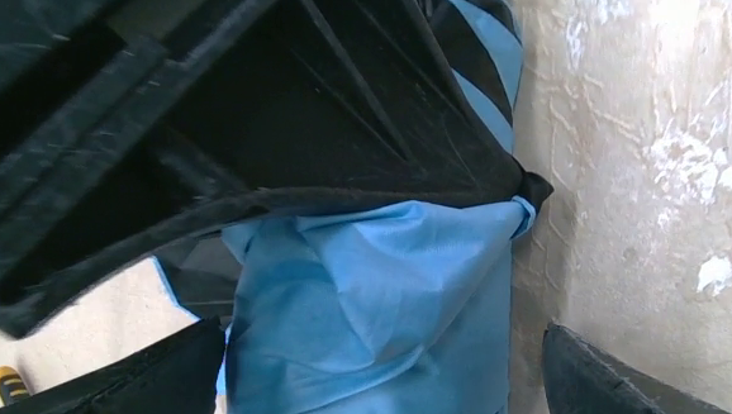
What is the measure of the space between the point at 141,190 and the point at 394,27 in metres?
0.063

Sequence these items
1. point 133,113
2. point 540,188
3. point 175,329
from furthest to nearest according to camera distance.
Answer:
point 175,329, point 540,188, point 133,113

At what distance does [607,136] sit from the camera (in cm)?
15.9

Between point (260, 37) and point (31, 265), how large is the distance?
5.7 cm

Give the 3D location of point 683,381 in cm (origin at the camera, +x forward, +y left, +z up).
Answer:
(14.1, -8.9, -4.9)

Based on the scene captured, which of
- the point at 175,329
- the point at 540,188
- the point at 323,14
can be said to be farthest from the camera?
the point at 175,329

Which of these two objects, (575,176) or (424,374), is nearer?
(424,374)

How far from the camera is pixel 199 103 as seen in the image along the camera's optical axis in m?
0.103

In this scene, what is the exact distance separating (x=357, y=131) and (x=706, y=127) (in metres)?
0.099

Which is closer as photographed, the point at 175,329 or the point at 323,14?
the point at 323,14

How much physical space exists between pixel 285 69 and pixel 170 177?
0.032m

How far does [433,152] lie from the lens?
12.5cm

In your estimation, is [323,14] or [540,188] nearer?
[323,14]

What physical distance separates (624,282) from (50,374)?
0.332m

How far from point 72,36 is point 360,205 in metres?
0.058

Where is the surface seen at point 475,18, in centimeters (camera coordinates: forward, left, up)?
(15.2, -3.1, 5.2)

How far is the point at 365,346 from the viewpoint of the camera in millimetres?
114

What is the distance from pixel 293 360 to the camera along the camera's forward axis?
0.124 metres

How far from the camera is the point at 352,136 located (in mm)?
117

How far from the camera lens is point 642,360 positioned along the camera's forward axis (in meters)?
0.148

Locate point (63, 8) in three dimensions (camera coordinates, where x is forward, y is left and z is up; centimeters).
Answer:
(8.8, 4.5, 3.0)

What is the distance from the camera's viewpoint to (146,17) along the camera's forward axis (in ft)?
0.319

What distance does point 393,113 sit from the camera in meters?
0.122
